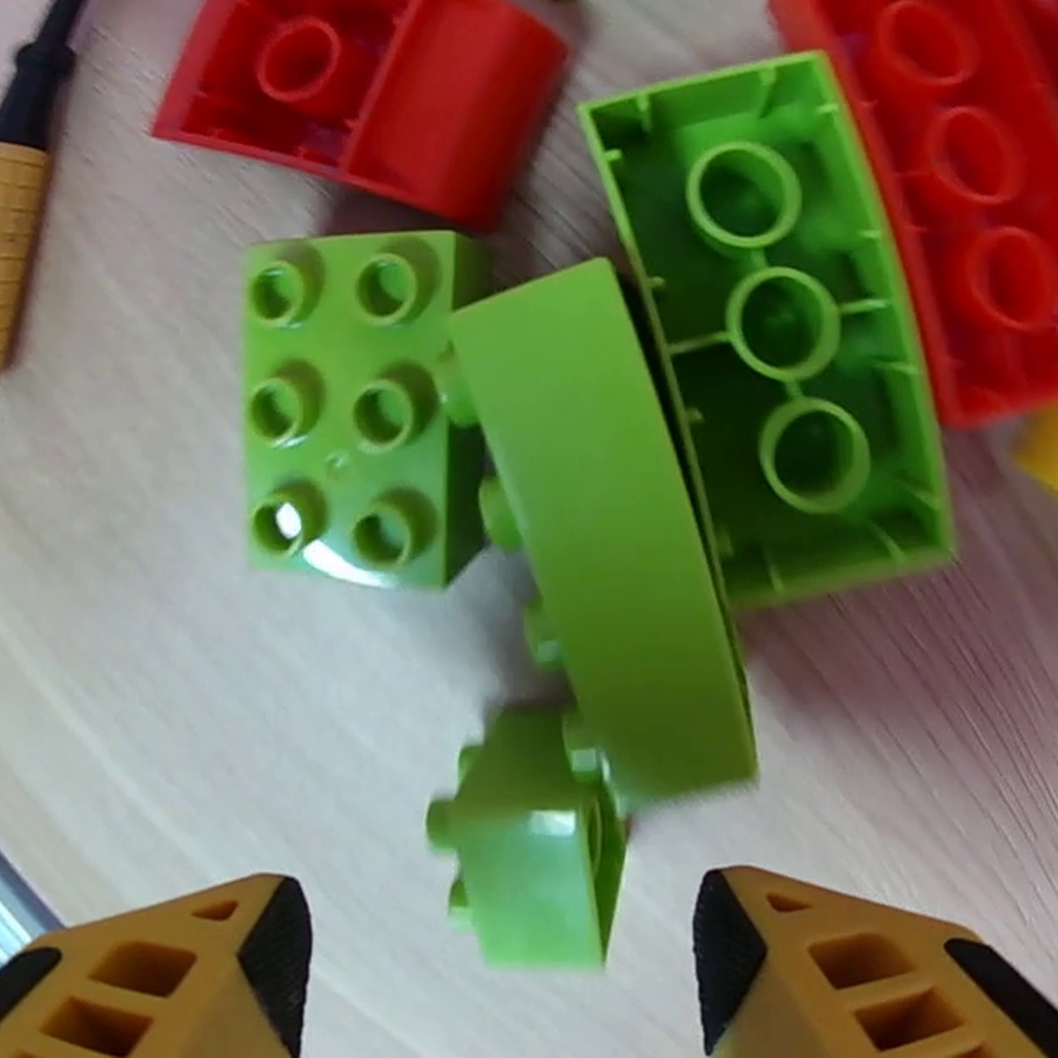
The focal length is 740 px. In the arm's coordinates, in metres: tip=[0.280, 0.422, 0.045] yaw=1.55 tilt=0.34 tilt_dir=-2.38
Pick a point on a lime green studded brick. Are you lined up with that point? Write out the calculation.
Lime green studded brick: pixel (364, 479)
Spot straight below the gripper: (514, 886)
Error right in the image ≈ -0.023 m
Error up in the image ≈ 0.055 m
Image right, in the arm's axes = (cos(yaw), sin(yaw)) = (cos(1.55), sin(1.55)) = (0.021, 1.000)
Image up, in the arm's axes = (-sin(yaw), cos(yaw)) = (-1.000, 0.021)
Move = error right × image right + error up × image up = -0.023 × (0.021, 1.000) + 0.055 × (-1.000, 0.021) = (-0.055, -0.022) m
Goal = tip + move = (0.280, 0.422) + (-0.055, -0.022) = (0.225, 0.400) m
Distance to move = √((-0.055)² + (-0.022)²) = 0.059 m
Lined up (within 0.02 m)? 0.059 ≥ 0.02, so no
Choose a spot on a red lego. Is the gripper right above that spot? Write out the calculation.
Red lego: pixel (413, 101)
Spot straight below the gripper: (514, 886)
Error right in the image ≈ -0.014 m
Error up in the image ≈ 0.105 m
Image right, in the arm's axes = (cos(yaw), sin(yaw)) = (cos(1.55), sin(1.55)) = (0.021, 1.000)
Image up, in the arm's axes = (-sin(yaw), cos(yaw)) = (-1.000, 0.021)
Move = error right × image right + error up × image up = -0.014 × (0.021, 1.000) + 0.105 × (-1.000, 0.021) = (-0.105, -0.012) m
Goal = tip + move = (0.280, 0.422) + (-0.105, -0.012) = (0.175, 0.410) m
Distance to move = √((-0.105)² + (-0.012)²) = 0.106 m
Lined up (within 0.02 m)? 0.106 ≥ 0.02, so no
